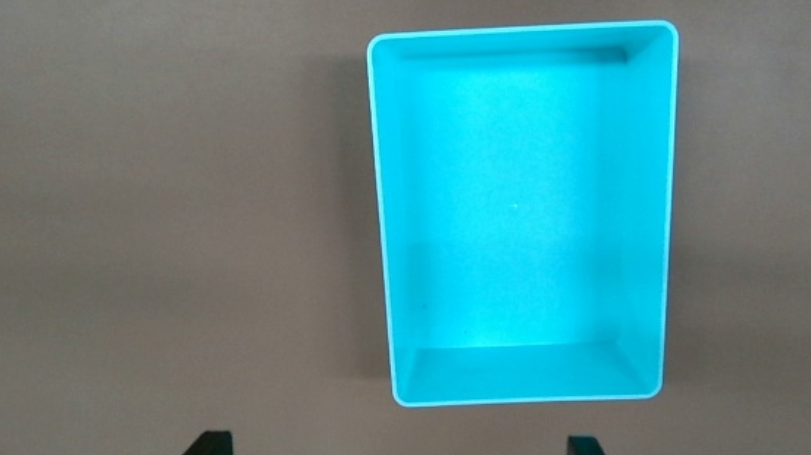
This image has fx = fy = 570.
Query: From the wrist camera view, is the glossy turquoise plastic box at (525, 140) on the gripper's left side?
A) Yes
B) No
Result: B
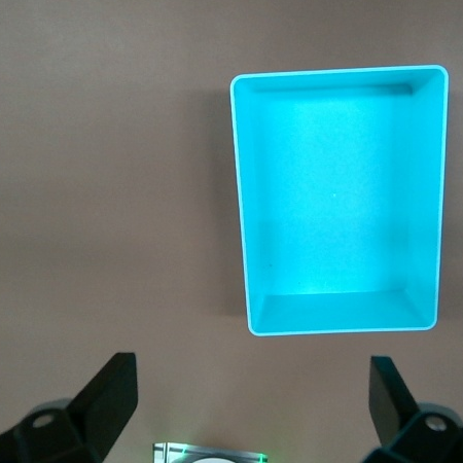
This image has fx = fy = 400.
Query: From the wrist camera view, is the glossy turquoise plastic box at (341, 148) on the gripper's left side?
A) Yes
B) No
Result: B
